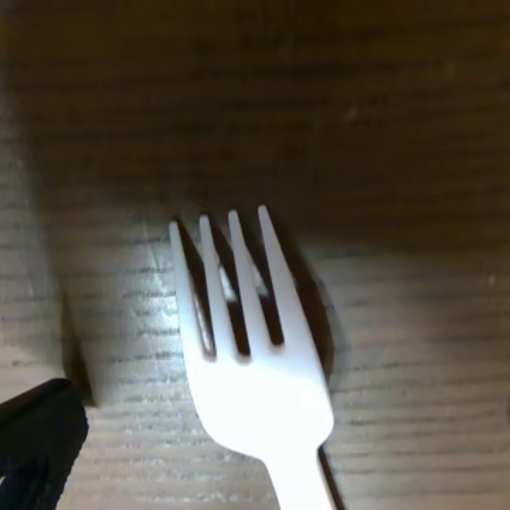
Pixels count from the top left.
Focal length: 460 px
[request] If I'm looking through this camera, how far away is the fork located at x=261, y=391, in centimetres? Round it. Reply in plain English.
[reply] The depth is 9 cm.
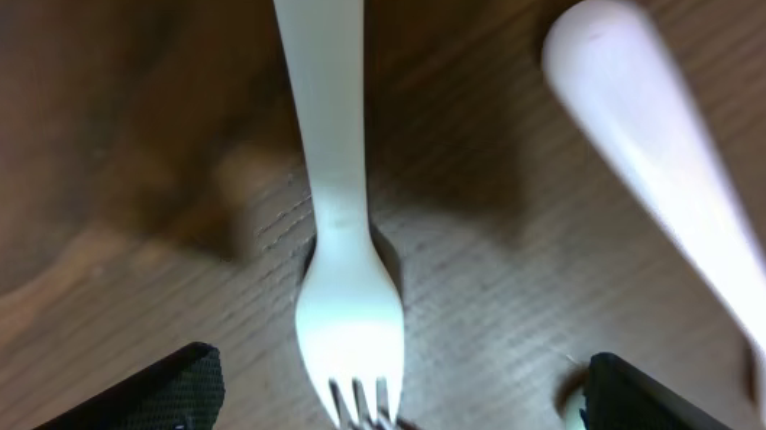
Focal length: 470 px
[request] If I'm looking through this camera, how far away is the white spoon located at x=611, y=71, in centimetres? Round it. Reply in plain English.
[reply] The depth is 10 cm.
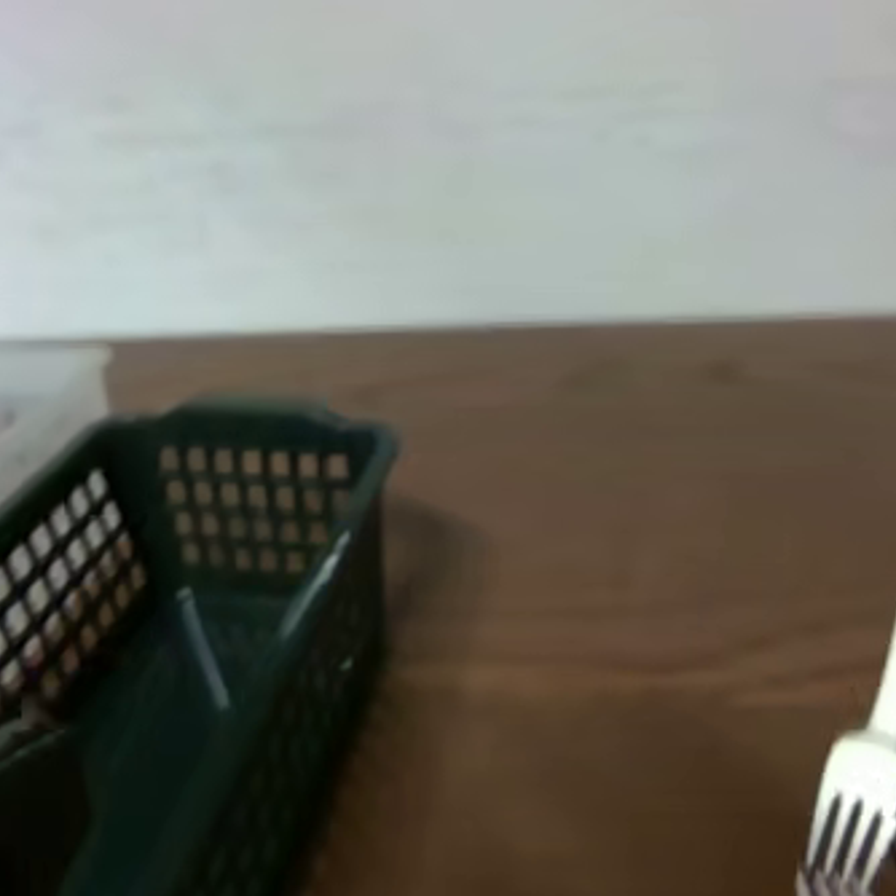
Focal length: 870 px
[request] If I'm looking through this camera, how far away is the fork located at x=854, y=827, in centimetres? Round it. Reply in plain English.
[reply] The depth is 27 cm.
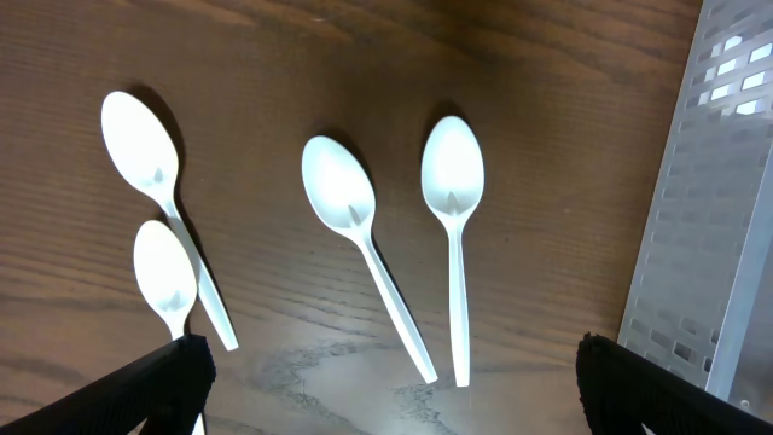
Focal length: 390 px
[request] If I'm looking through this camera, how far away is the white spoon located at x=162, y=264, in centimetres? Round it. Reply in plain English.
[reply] The depth is 24 cm.
